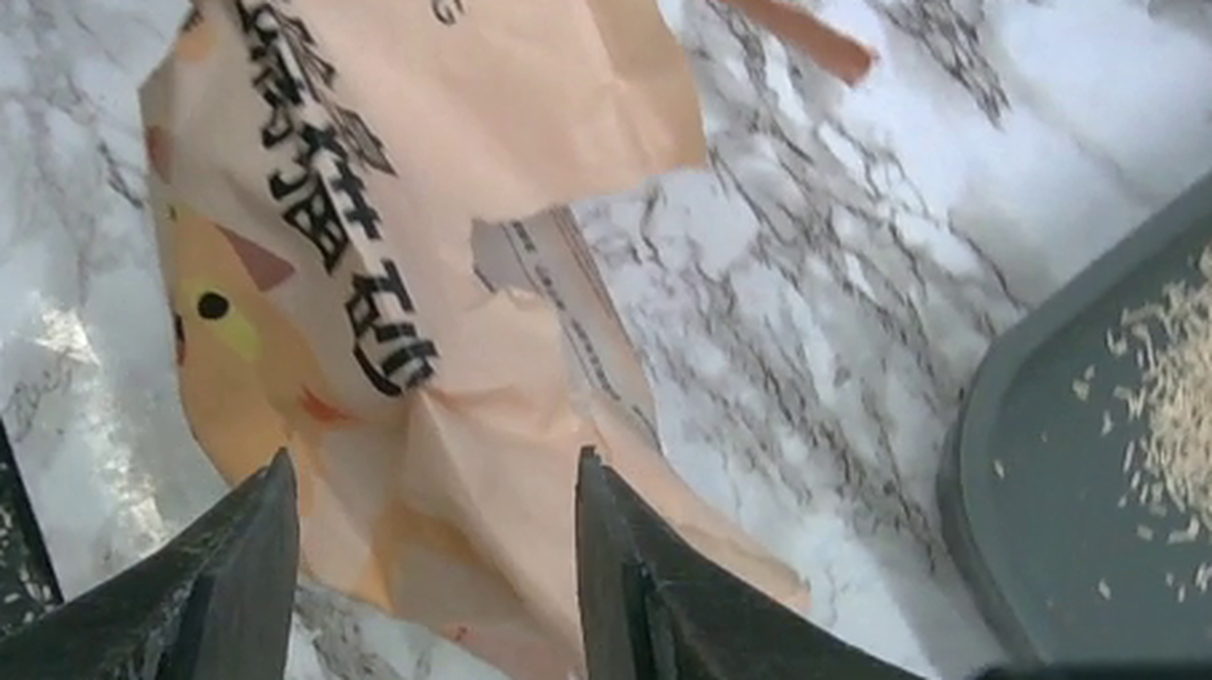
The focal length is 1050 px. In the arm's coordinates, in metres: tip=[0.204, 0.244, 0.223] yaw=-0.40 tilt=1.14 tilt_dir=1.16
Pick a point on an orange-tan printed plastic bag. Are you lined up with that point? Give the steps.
Orange-tan printed plastic bag: pixel (432, 57)
Going straight down, the gripper lands at: (442, 535)
Error right in the image ≈ -0.002 m
Error up in the image ≈ 0.103 m
Image right, in the arm's axes = (cos(yaw), sin(yaw)) = (cos(-0.40), sin(-0.40)) = (0.921, -0.389)
Image up, in the arm's axes = (-sin(yaw), cos(yaw)) = (0.389, 0.921)
Move = error right · image right + error up · image up = -0.002 · (0.921, -0.389) + 0.103 · (0.389, 0.921) = (0.038, 0.096) m
Target = tip + move = (0.204, 0.244) + (0.038, 0.096) = (0.242, 0.340) m
Distance to move = √(0.038² + 0.096²) = 0.103 m
Lined up (within 0.02 m)? 0.103 ≥ 0.02, so no
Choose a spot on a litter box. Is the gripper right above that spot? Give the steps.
Litter box: pixel (1079, 574)
Going straight down, the gripper lands at: (442, 535)
Error right in the image ≈ 0.211 m
Error up in the image ≈ -0.001 m
Image right, in the arm's axes = (cos(yaw), sin(yaw)) = (cos(-0.40), sin(-0.40)) = (0.921, -0.389)
Image up, in the arm's axes = (-sin(yaw), cos(yaw)) = (0.389, 0.921)
Move = error right · image right + error up · image up = 0.211 · (0.921, -0.389) + (-0.001) · (0.389, 0.921) = (0.194, -0.083) m
Target = tip + move = (0.204, 0.244) + (0.194, -0.083) = (0.398, 0.161) m
Distance to move = √(0.194² + (-0.083)²) = 0.211 m
Lined up (within 0.02 m)? 0.211 ≥ 0.02, so no
